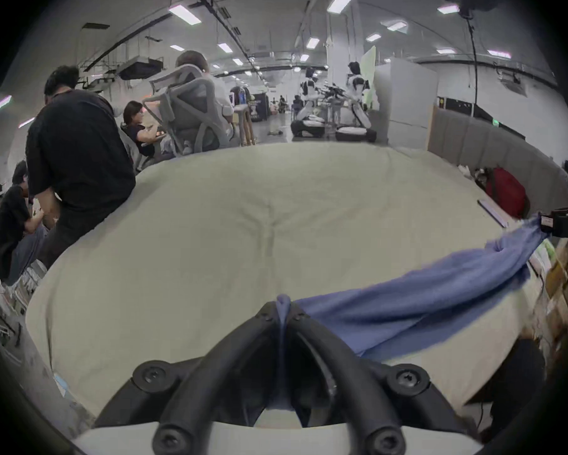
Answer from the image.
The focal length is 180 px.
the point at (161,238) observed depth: 32 centimetres
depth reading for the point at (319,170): 56 centimetres
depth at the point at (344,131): 260 centimetres
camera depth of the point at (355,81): 204 centimetres
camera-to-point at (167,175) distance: 66 centimetres
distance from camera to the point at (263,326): 8 centimetres
